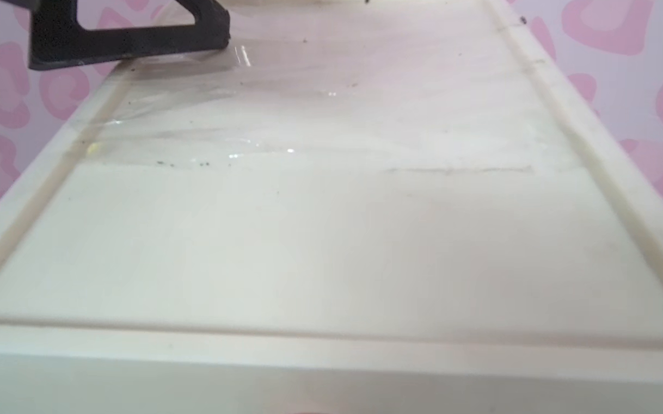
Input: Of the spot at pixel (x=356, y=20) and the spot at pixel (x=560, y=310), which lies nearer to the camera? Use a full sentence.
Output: When the spot at pixel (x=356, y=20) and the spot at pixel (x=560, y=310) are compared by distance to the camera, the closer is the spot at pixel (x=560, y=310).
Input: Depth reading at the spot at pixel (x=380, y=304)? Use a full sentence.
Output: The camera is separated from the spot at pixel (x=380, y=304) by 0.085 m.
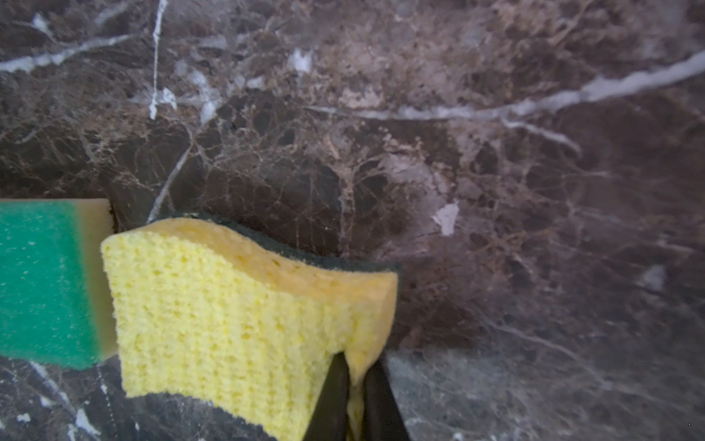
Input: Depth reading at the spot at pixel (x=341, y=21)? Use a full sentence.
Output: The camera is separated from the spot at pixel (x=341, y=21) by 0.094 m.
